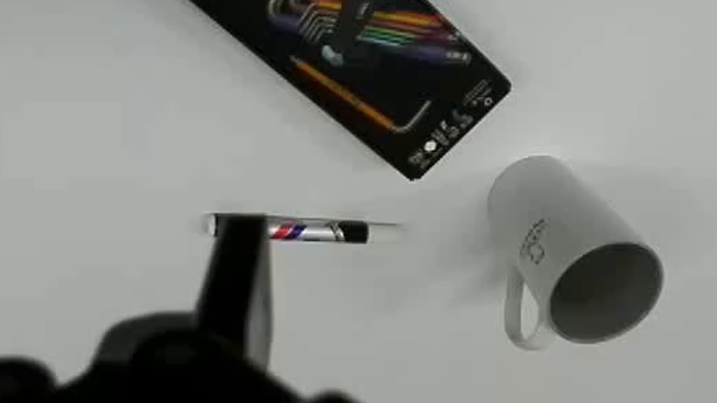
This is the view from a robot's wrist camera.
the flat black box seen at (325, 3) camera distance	611 mm
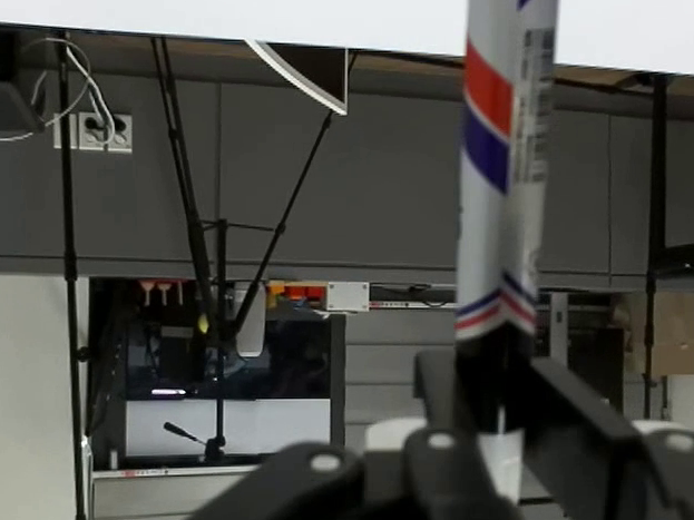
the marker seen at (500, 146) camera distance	145 mm
